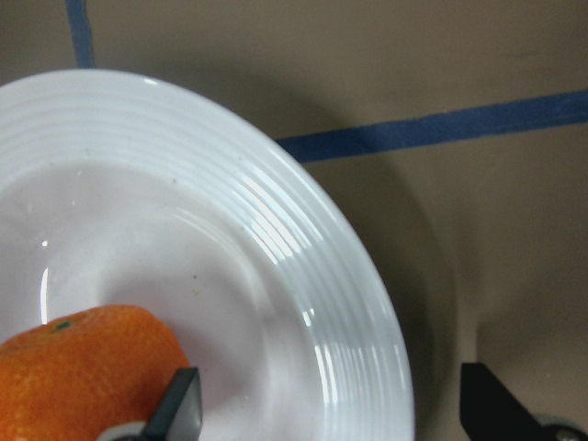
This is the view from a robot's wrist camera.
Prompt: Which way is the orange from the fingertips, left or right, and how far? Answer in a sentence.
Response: The left/right gap between the gripper fingers and the orange measures 2.9 inches left.

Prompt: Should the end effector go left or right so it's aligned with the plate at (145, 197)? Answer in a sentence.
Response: For alignment with the plate, the direction of travel is left.

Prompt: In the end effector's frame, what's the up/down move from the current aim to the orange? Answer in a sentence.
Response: Looking through the wrist camera, the vertical separation between the gripper's forward line and the orange is 0.6 inches up.

